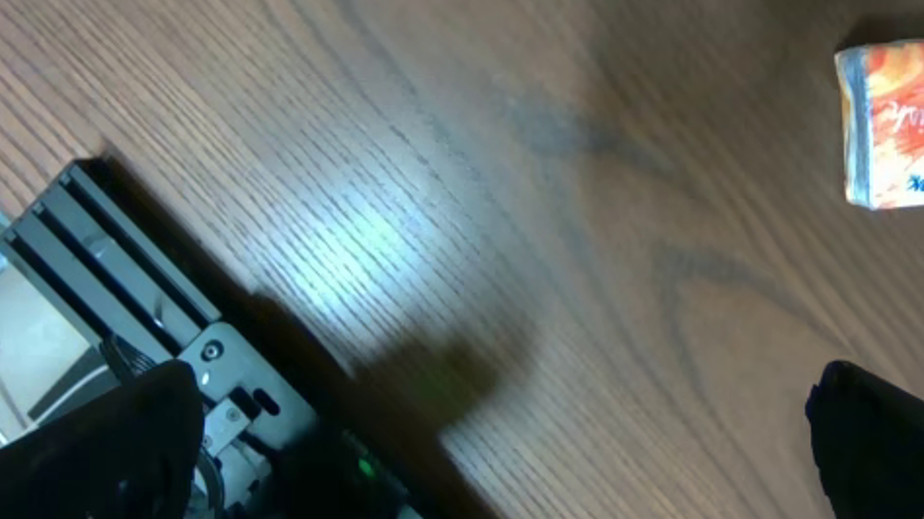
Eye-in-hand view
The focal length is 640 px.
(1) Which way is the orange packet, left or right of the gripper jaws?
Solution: right
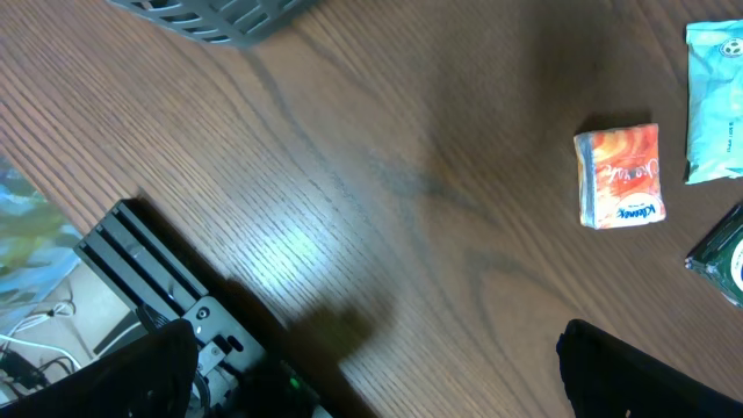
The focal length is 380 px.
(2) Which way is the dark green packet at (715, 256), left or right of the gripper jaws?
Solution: right
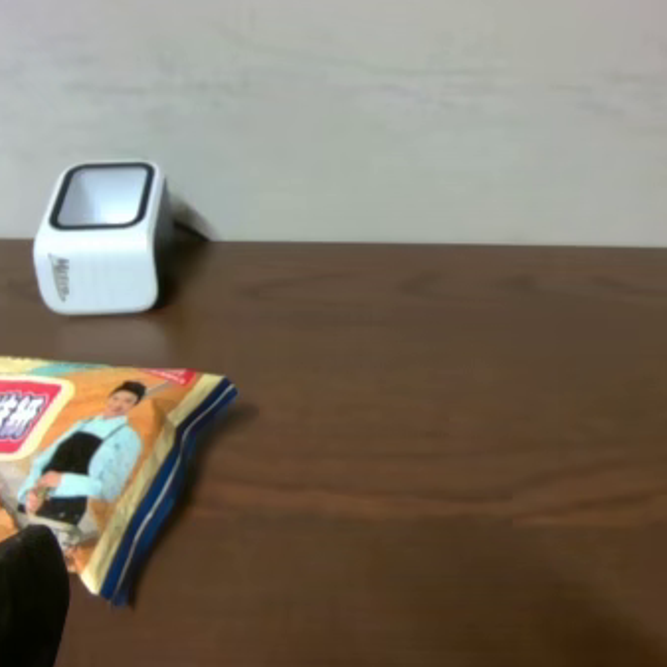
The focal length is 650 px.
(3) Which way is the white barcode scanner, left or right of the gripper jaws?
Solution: left
